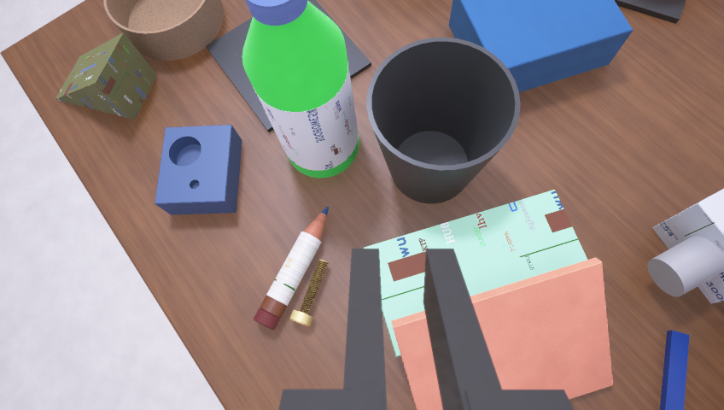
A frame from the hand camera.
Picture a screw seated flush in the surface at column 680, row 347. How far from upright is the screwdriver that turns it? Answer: 0 degrees
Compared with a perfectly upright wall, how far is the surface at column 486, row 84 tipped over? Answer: 9 degrees
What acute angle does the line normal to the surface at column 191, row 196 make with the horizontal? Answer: 90 degrees
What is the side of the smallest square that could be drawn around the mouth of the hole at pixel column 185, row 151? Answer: 0.025 m
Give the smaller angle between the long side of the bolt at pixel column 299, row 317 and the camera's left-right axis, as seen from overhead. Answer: 70 degrees
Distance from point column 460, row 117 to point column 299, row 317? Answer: 0.186 m
